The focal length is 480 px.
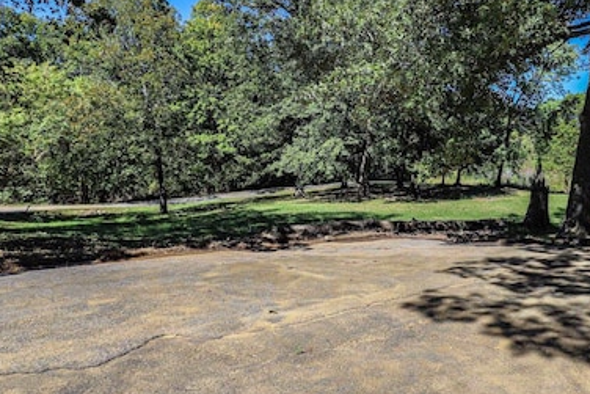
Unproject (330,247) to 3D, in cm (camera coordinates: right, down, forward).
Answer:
(82, 109, 1046)

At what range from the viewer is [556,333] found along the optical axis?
414 centimetres

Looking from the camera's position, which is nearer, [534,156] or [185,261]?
[185,261]

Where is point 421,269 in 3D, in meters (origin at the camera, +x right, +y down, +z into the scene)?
(1.96, 1.11, 7.17)

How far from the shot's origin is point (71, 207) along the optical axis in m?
25.6

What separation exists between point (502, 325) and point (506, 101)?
9023 millimetres

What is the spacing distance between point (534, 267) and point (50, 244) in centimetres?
952

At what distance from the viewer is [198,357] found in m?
4.09

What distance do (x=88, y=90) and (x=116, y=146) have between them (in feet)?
6.88

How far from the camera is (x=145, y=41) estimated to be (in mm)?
17044

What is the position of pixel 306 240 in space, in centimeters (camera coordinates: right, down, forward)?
(35, 105, 1165)

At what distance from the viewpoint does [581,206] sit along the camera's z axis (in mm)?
9723

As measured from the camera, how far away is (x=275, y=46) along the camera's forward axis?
2442 cm

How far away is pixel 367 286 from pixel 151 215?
1456 centimetres

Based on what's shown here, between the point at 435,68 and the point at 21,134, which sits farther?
the point at 21,134

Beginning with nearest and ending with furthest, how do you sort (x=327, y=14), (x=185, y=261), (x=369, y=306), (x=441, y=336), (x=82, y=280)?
1. (x=441, y=336)
2. (x=369, y=306)
3. (x=82, y=280)
4. (x=185, y=261)
5. (x=327, y=14)

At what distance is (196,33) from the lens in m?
28.6

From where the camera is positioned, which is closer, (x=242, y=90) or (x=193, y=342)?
(x=193, y=342)

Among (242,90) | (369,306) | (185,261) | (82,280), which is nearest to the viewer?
(369,306)

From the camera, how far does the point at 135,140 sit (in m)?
17.6

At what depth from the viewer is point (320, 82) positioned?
1943cm

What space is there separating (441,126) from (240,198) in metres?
15.1

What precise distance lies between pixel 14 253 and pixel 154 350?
22.0 feet
